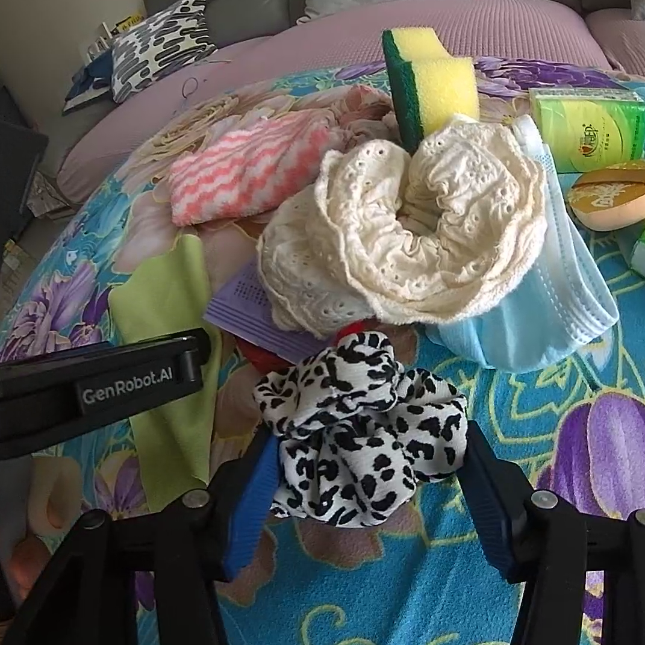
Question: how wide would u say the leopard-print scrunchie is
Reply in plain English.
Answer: The leopard-print scrunchie has a width of 2.1 inches.

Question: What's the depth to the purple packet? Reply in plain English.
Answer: From the lens, the purple packet is about 5.8 inches away.

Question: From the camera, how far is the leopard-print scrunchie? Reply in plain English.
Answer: From where the picture was taken, the leopard-print scrunchie is about 3.9 inches away.

